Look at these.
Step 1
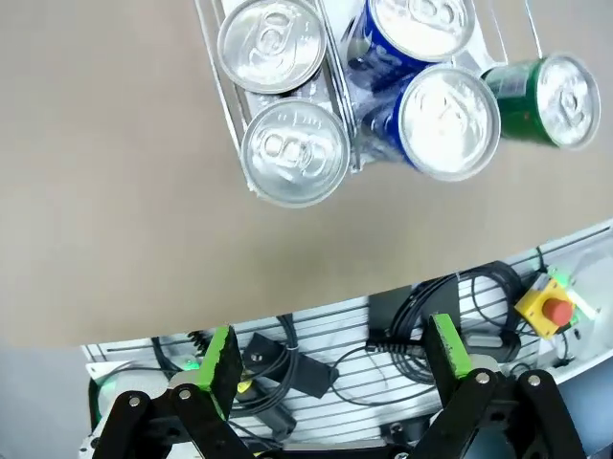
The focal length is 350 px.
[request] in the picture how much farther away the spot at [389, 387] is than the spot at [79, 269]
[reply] About 22.1 cm.
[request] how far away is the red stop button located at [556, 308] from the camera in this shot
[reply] The depth is 38.7 cm.
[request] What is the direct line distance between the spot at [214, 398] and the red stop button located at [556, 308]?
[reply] About 47.6 cm apart.
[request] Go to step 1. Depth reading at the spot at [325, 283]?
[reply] Close to 32.0 cm.
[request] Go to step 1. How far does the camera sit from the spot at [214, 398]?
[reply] Depth: 10.5 cm.
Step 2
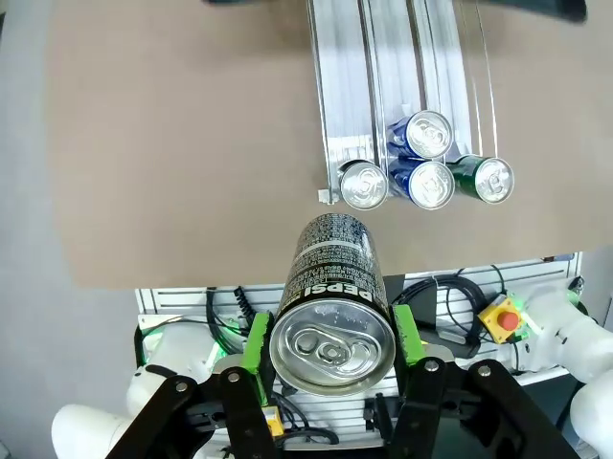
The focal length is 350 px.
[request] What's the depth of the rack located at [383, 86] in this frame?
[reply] Roughly 45.2 cm from the viewpoint.
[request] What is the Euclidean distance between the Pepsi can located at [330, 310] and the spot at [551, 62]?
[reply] Looks like 59.5 cm.
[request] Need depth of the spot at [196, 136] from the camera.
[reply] The camera is 48.4 cm from the spot at [196, 136].
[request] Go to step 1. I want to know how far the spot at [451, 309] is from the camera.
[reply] About 47.7 cm.
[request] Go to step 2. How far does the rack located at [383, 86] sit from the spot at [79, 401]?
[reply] Roughly 246.1 cm in a straight line.
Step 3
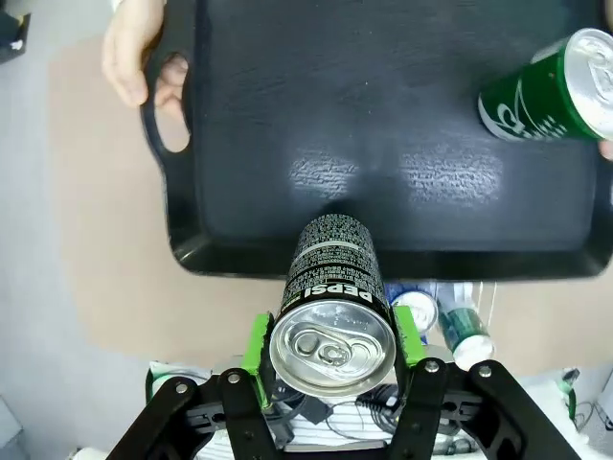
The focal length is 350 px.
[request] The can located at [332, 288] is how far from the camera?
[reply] About 13.3 cm from the camera.
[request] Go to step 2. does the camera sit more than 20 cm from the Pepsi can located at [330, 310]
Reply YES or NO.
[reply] NO
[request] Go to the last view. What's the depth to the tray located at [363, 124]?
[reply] Maybe 26.6 cm.
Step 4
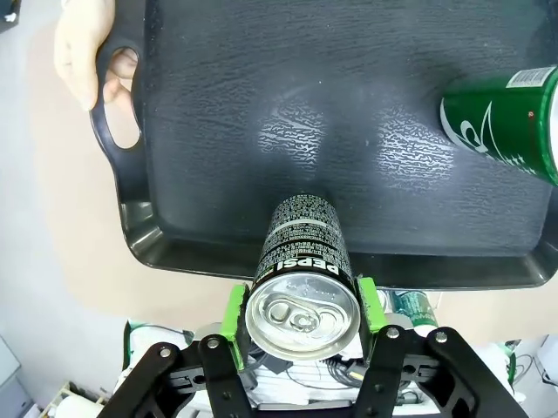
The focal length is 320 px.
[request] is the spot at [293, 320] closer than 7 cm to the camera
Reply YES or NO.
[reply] NO
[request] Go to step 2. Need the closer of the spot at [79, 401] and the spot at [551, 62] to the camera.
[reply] The spot at [551, 62].
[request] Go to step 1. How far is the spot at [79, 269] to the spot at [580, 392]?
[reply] Best guess: 85.9 cm.
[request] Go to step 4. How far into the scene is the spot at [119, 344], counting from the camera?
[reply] Looks like 195.5 cm.
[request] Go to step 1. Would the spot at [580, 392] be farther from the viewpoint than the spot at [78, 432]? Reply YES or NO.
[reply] NO
